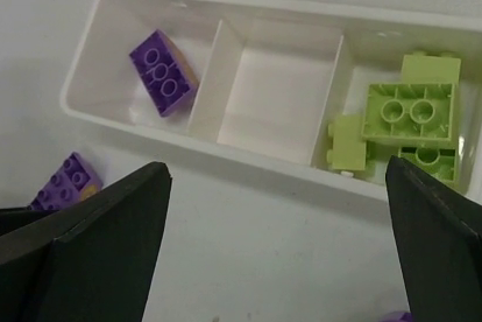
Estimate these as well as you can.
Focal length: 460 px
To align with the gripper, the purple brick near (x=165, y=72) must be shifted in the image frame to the right.
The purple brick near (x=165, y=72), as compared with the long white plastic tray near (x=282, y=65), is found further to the left in the image.
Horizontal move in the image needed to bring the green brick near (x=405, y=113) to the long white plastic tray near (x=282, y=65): left.
